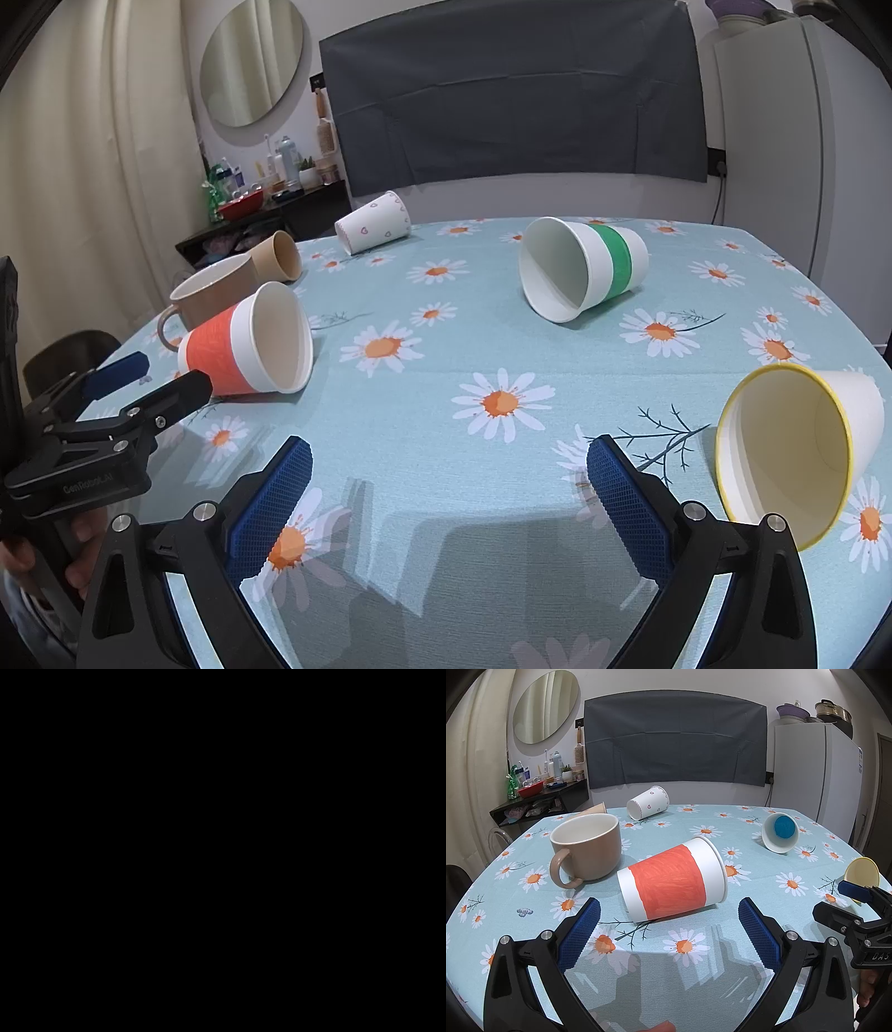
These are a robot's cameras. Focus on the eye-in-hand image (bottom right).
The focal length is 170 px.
Measure longest side of the heart-print cup @ (648, 803). (in millimeters) Just the number. -> 109
open gripper how much for the heart-print cup @ (648, 803), in millimeters? Just the number. -> 62
What's the distance to the brown mug @ (588, 848) from the camera position, in millimeters? Just the number. -> 176
depth of the heart-print cup @ (648, 803)
(in millimeters) Just the number. -> 394
